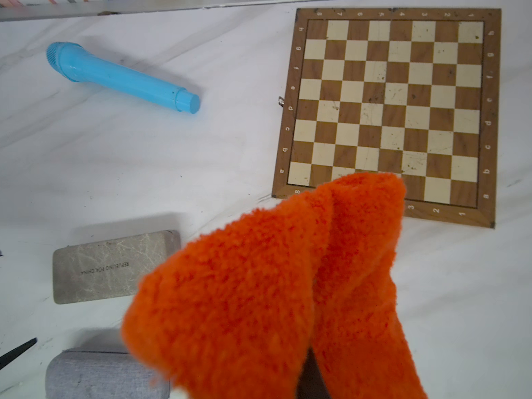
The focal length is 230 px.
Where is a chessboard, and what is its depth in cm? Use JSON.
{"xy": [391, 101], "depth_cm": 27.1}
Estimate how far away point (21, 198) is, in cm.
35.1
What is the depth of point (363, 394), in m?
0.091
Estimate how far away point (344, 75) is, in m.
0.284
